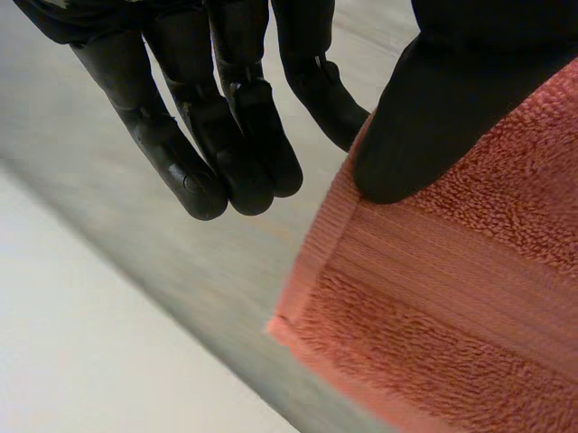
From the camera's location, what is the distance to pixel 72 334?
0.663 metres

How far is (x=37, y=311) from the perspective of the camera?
2.280ft

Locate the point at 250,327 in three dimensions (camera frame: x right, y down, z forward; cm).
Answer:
(-6.2, 17.0, 56.0)

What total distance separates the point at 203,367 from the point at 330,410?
0.213 m

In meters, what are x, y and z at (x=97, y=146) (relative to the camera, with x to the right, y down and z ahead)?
(-0.382, -0.145, 0.701)

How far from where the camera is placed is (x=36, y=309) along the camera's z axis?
69.6 centimetres

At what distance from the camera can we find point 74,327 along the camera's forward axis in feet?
2.179

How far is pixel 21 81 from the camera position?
793 mm

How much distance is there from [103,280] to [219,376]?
11.36 inches

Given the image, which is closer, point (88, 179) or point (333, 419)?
point (333, 419)

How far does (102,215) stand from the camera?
0.681 meters

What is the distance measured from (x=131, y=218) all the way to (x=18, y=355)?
369 millimetres

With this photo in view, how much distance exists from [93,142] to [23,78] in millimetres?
282

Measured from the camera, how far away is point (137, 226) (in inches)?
25.61

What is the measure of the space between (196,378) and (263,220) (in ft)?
0.917

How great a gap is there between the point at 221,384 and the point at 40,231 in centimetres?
49.5

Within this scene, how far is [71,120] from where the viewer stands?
0.732 m

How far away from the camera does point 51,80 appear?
0.765m

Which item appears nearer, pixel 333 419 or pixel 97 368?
pixel 333 419

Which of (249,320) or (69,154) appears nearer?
(249,320)

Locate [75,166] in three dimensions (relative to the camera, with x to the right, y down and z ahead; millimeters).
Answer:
(-437, -108, 717)
